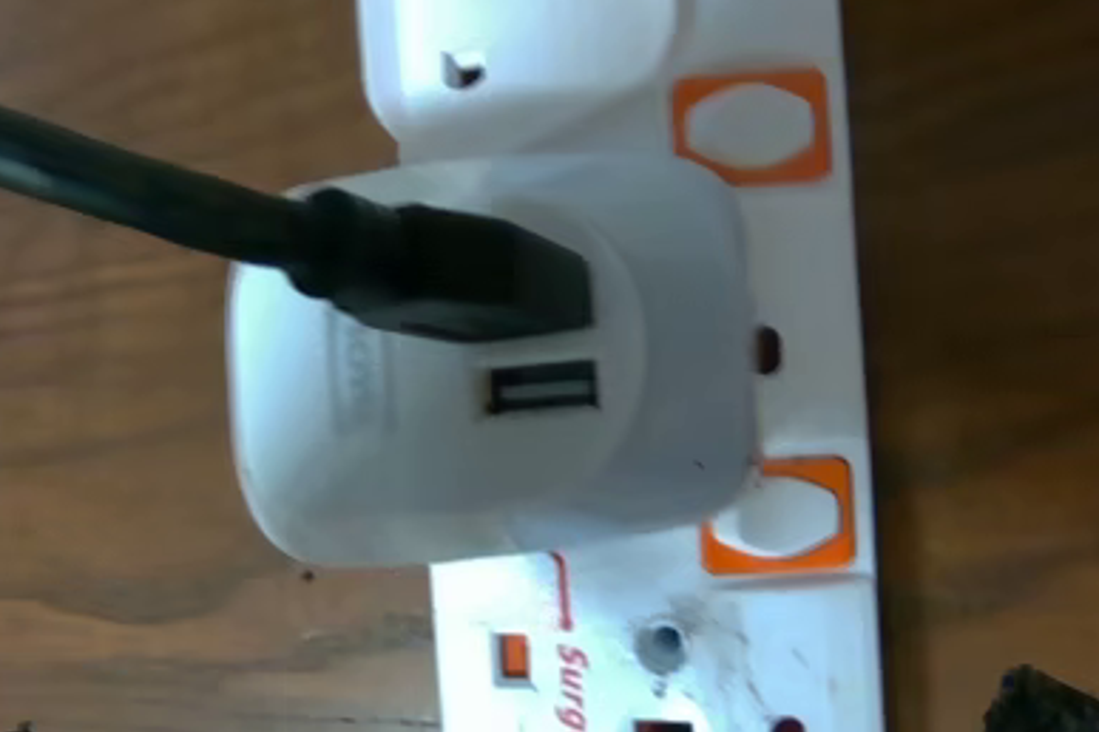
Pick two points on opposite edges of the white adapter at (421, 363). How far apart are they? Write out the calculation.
Physical size ≈ 6.6 cm
Opposite edges: (231, 385), (750, 326)
Apparent size = √((750 - 231)² + (385 - 326)²) = 522 px
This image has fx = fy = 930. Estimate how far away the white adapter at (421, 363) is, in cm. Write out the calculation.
Distance from the camera = focal length × physical size / apparent size = 930 × 6.6 / 522 = 11.8 cm
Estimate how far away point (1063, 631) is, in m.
0.142
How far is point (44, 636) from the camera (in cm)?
21.0
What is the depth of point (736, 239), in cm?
10.2
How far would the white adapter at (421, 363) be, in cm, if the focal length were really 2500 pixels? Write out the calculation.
Distance from the camera = focal length × physical size / apparent size = 2500 × 6.6 / 522 = 31.6 cm
